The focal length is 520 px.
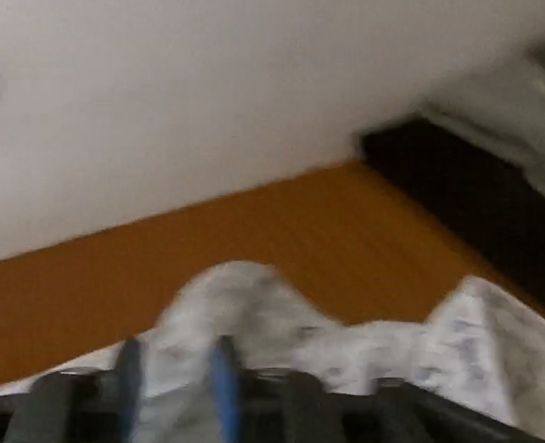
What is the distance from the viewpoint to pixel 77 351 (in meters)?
0.204

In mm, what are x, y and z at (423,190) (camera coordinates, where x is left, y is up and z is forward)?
(-81, 16, 276)

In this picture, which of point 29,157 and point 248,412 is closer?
point 248,412

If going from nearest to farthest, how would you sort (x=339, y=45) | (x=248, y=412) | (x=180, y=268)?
(x=248, y=412), (x=180, y=268), (x=339, y=45)

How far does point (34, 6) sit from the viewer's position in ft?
0.747

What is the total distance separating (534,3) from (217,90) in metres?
0.257

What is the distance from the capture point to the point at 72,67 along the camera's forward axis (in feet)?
0.822

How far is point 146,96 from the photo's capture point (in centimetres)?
27.5

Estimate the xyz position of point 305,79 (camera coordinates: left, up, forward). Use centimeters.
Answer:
(-2.1, 8.3, 30.7)

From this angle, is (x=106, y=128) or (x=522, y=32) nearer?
(x=106, y=128)

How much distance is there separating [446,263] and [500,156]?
0.079 meters

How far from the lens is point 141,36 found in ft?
0.846

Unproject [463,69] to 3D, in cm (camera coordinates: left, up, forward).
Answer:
(-13.1, 10.0, 33.2)

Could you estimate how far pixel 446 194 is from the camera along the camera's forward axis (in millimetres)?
267

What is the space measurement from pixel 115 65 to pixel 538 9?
314mm

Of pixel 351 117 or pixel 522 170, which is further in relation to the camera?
pixel 351 117

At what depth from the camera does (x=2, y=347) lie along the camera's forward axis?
207 mm

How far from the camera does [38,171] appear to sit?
270 millimetres

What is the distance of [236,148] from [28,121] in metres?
0.121

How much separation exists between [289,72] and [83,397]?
0.817ft

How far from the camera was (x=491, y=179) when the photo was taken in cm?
26.1

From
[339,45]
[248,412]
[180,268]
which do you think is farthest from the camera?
[339,45]

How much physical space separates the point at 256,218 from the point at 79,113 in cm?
10.9
